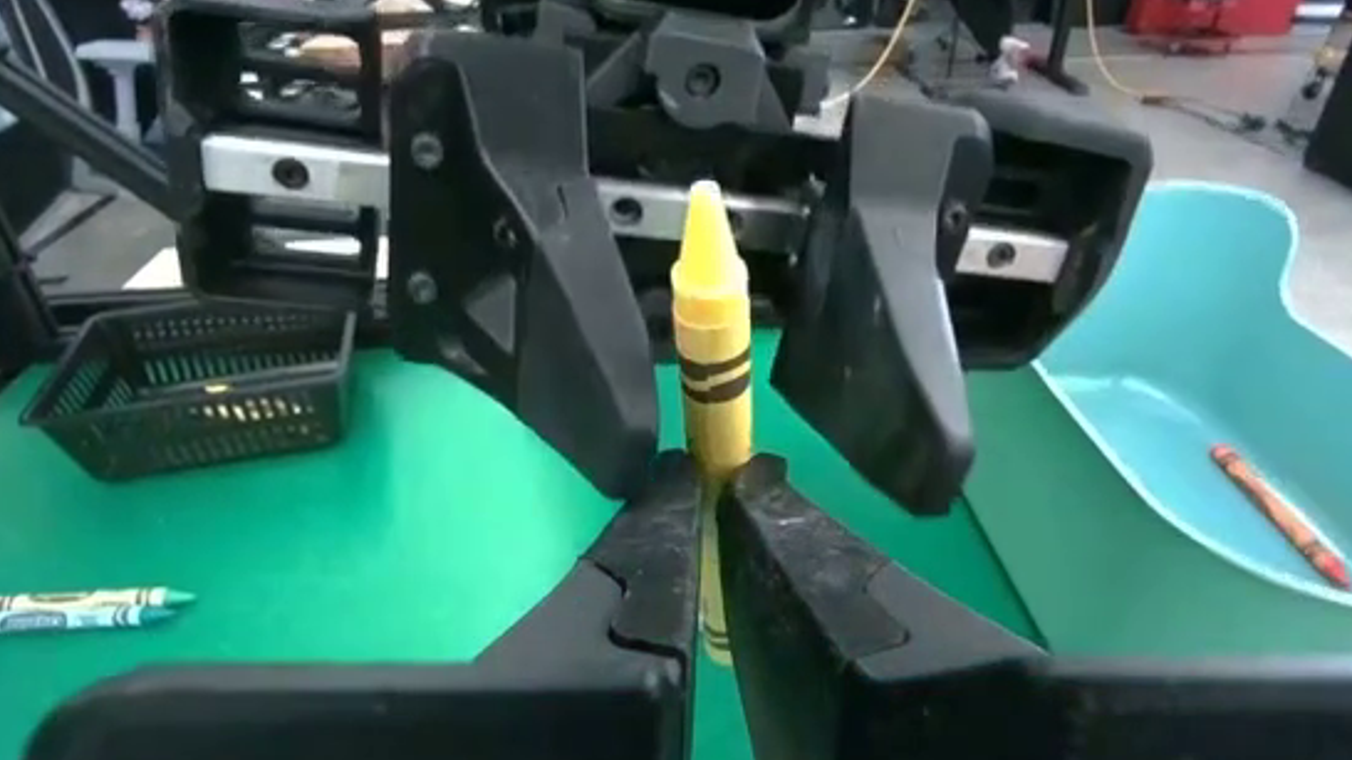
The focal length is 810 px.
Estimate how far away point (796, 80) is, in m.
0.16
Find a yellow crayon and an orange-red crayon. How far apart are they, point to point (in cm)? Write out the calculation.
Yellow crayon: pixel (709, 268), depth ≈ 8.8 cm
Orange-red crayon: pixel (1276, 508), depth ≈ 36.9 cm
Gap across the image ≈ 29.6 cm
Depth gap = 36.9 - 8.8 = 28.1 cm
Total distance = √(gap across the image² + depth gap²) = √(29.6² + 28.1²) = 40.8 cm
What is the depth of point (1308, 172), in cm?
295.5
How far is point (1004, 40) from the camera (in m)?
4.00
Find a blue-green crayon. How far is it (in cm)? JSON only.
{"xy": [110, 617], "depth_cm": 34.3}
